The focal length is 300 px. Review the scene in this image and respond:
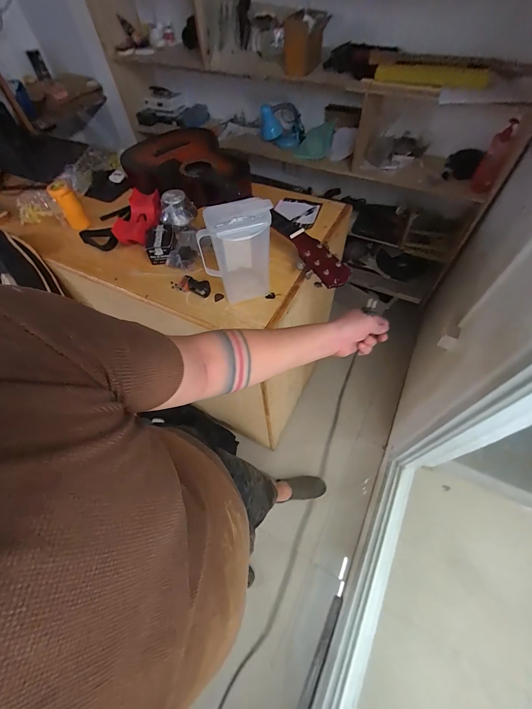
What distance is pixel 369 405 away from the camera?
1.520 m

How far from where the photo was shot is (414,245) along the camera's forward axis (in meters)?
1.667

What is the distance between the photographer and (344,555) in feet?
4.069

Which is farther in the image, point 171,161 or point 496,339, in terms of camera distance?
point 171,161

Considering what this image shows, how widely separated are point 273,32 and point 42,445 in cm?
187.4

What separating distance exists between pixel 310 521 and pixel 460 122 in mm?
1981

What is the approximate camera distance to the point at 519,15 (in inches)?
43.22

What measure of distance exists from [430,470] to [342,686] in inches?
34.43

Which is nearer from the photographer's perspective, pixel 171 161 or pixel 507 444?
pixel 171 161

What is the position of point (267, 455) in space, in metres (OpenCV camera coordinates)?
(0.007, 0.509, 1.491)

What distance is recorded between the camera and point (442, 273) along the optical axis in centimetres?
167.2

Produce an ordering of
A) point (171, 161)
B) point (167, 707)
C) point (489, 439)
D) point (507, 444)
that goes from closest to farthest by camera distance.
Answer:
point (167, 707), point (489, 439), point (171, 161), point (507, 444)

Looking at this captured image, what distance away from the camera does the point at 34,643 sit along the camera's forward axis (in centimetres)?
16.0

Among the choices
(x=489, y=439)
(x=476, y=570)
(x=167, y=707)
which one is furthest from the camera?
(x=476, y=570)

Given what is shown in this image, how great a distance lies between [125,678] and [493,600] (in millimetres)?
1490

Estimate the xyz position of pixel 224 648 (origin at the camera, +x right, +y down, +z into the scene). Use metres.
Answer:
(-0.048, 0.338, 0.339)

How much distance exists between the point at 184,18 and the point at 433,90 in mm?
1441

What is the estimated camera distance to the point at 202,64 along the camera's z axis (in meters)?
1.447

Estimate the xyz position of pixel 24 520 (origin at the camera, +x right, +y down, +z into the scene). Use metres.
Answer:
(-0.132, 0.091, 0.161)

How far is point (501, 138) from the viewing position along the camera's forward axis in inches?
47.22

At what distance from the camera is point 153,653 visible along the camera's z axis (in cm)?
23.6

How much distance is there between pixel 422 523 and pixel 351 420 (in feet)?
1.795
